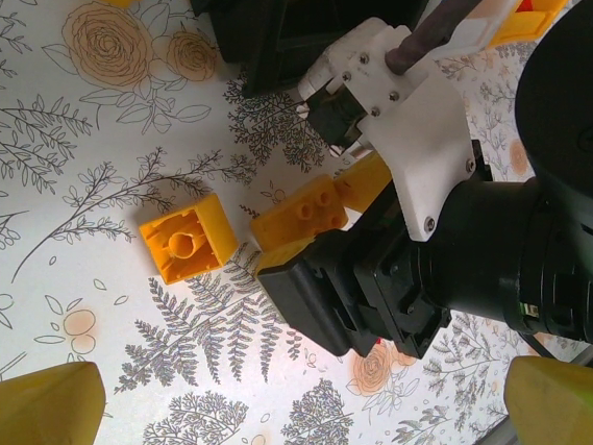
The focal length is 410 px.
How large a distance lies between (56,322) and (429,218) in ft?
0.53

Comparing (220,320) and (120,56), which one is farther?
(220,320)

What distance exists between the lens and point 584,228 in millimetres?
80

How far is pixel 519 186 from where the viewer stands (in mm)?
149

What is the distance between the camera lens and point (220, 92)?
0.743ft

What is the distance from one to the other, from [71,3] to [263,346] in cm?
19.7

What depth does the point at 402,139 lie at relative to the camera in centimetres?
14.0

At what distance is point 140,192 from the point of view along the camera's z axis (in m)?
0.20

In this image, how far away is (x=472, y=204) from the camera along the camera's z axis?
0.15 metres

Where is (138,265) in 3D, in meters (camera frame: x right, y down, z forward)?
(-0.077, 0.021, 0.196)

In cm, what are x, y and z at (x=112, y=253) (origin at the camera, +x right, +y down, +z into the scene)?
(-8.6, 1.5, 18.9)

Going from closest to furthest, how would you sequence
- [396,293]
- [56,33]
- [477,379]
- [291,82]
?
[396,293], [56,33], [291,82], [477,379]

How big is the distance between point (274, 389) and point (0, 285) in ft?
0.49

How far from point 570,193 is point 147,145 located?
0.18 m

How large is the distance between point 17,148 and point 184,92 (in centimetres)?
8.3

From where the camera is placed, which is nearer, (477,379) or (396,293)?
(396,293)

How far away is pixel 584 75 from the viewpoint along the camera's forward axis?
0.08 metres

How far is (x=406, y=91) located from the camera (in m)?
0.14

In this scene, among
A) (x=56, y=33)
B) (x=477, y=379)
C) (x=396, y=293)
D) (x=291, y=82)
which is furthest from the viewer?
(x=477, y=379)

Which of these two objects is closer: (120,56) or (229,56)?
(120,56)

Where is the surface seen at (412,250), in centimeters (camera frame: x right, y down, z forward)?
(4.5, 1.1, 15.9)

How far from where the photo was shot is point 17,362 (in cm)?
16.5

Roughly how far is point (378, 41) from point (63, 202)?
14.7 centimetres
